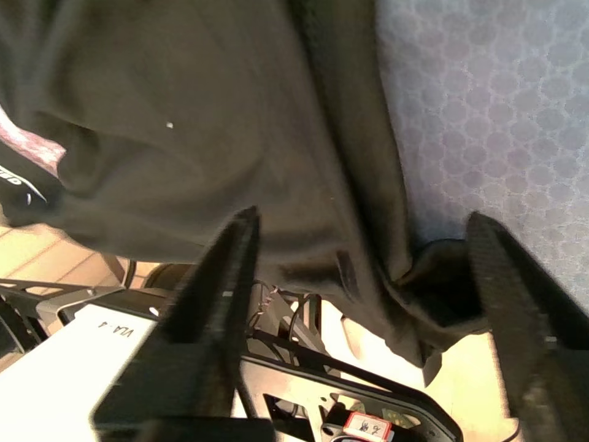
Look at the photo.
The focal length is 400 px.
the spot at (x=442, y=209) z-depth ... 139mm
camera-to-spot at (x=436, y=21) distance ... 107mm
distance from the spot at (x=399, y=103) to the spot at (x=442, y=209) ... 41mm
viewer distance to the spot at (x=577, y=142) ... 106mm
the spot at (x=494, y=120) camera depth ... 116mm
